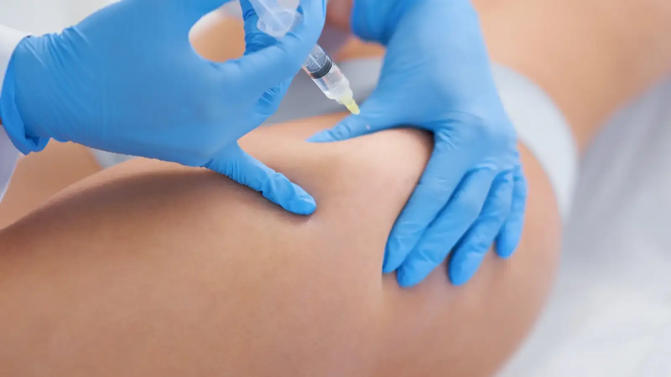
est. distance the spot at (188, 320) to the clear plastic syringe body @ (329, 78):
6 inches.
the spot at (188, 320) distance to camera:
13 inches.
viewer distance to the clear plastic syringe body @ (329, 78):
15 inches.
the spot at (29, 304) to the spot at (118, 42) straight line:
5 inches.
range to the spot at (262, 226):
14 inches.
